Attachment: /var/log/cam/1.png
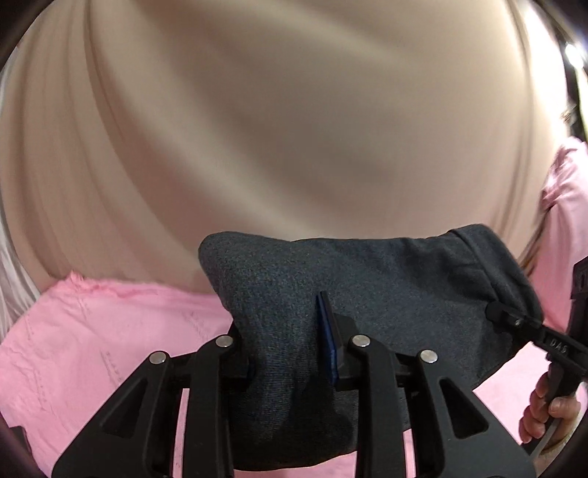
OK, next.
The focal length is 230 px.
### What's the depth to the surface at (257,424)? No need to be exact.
69 mm

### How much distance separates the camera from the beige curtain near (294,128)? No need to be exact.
268 mm

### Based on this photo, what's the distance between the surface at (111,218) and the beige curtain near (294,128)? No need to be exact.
369 mm

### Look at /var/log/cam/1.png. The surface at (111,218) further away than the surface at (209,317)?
No

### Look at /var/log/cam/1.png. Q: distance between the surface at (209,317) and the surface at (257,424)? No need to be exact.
407 mm

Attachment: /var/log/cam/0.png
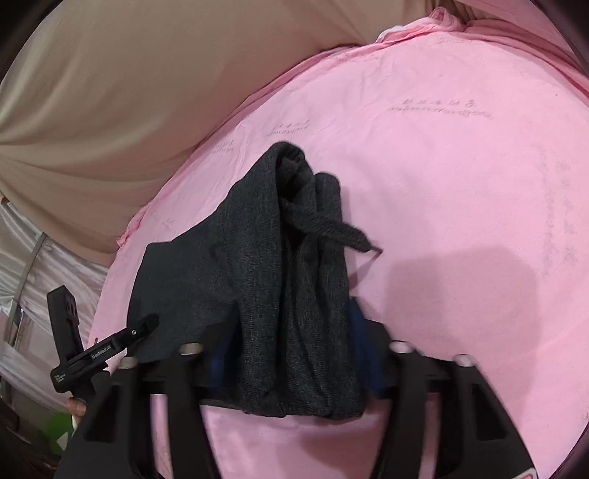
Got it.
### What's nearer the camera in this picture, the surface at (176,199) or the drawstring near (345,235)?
The drawstring near (345,235)

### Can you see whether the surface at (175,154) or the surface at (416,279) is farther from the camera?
The surface at (175,154)

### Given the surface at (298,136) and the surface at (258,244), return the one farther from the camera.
The surface at (298,136)

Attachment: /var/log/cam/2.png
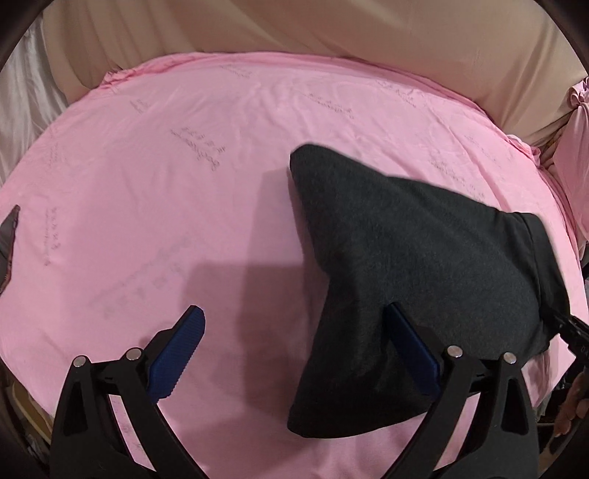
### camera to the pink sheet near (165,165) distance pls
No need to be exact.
201 mm

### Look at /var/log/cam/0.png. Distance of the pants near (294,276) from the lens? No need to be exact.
116 mm

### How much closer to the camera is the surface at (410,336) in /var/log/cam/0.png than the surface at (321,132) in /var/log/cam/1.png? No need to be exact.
177 mm

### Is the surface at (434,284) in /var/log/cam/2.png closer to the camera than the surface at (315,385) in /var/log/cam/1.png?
No

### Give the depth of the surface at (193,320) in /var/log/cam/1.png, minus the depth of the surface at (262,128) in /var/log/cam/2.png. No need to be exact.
175 mm

